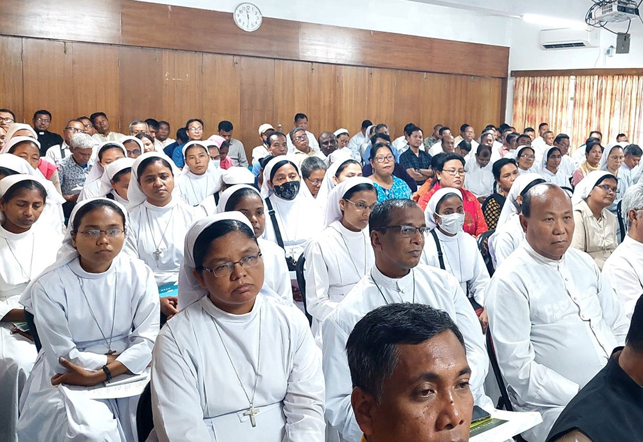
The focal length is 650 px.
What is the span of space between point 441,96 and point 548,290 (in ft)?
41.2

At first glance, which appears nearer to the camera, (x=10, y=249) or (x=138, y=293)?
(x=138, y=293)

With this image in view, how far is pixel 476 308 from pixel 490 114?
1257cm

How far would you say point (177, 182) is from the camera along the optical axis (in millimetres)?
6527

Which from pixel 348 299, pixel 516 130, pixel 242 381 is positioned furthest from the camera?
pixel 516 130

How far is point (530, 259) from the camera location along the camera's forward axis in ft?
9.73

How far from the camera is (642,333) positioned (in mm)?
1722

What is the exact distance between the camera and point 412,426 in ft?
4.27

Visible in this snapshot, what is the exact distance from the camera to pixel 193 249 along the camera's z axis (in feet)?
7.73

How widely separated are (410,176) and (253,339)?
7.01m

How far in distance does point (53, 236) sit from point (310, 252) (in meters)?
1.66

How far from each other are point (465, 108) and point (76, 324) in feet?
44.5

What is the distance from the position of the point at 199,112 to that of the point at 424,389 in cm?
1103

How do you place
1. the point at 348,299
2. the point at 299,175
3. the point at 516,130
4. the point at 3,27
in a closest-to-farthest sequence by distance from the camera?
1. the point at 348,299
2. the point at 299,175
3. the point at 3,27
4. the point at 516,130

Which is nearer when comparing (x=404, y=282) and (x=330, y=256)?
(x=404, y=282)

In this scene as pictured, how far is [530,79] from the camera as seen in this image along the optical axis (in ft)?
50.3

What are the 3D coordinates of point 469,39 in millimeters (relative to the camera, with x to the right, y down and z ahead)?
(3407, -4176, 14977)

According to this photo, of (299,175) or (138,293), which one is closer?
(138,293)

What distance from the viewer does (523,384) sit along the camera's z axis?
2.73 meters

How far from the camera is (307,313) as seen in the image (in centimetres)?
395

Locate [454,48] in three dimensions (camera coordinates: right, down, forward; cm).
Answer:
(301, -390, 1470)

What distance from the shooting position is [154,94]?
11391mm

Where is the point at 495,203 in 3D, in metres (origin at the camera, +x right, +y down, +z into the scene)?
(1.62, -0.16, 6.07)
